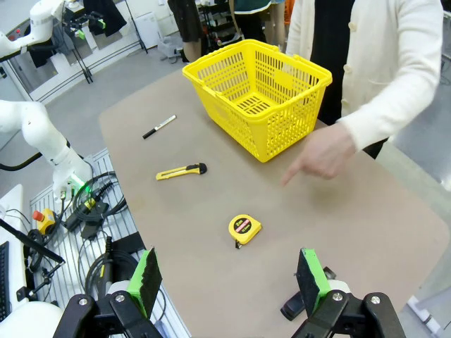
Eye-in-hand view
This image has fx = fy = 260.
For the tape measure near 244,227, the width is 0.058 meters.
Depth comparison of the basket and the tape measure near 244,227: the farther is the basket.
